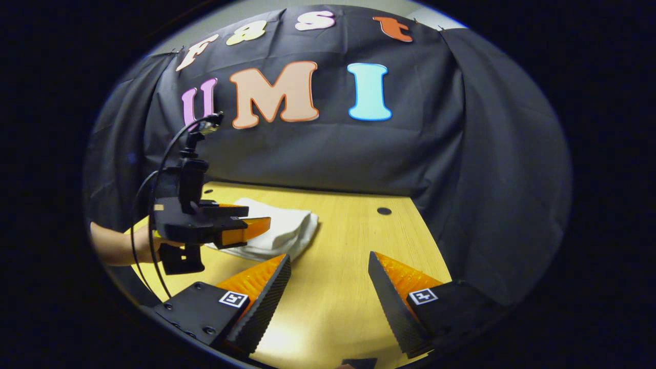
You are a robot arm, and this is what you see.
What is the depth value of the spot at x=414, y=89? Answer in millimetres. About 462mm from the camera.
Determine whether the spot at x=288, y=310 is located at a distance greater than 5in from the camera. Yes
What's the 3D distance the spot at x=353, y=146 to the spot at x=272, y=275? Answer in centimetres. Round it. Somewhere around 58cm.
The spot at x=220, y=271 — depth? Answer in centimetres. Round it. 29cm.
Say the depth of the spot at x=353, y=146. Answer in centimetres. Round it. The depth is 60cm.
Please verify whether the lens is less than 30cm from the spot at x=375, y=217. No
